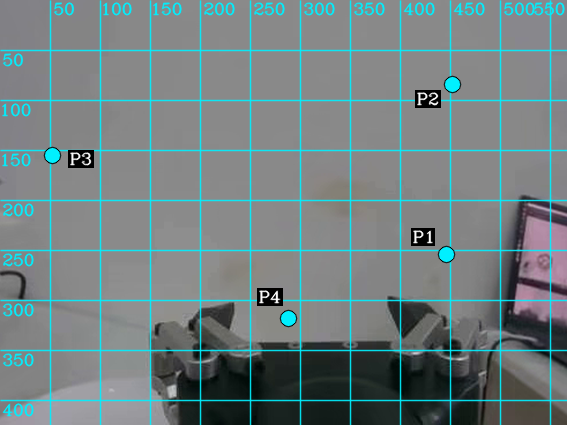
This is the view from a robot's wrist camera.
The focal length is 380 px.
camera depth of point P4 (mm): 707
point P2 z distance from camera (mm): 707
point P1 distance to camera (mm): 717
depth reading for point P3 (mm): 704
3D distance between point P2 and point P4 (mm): 535
